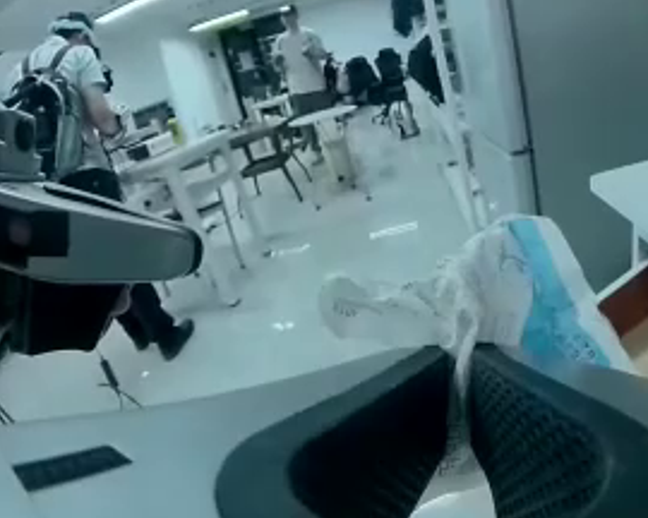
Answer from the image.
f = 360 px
Guess how far point column 174, row 164 is from the lens. (Unit: feet)
5.4 ft.
How far off is point column 529, row 73 from whoever took this picture (feet)?
2.0 ft.
Tell which is farther away: point column 294, row 205 or point column 159, row 176.
Point column 294, row 205.
Could you estimate how far point column 594, row 238 is from the camera (feet)?
2.5 ft.
How far do you reckon point column 594, row 238 is from point column 294, row 205 (feet)?
7.9 ft.
i need the depth for point column 406, row 142
(Unit: feet)
12.1 ft.
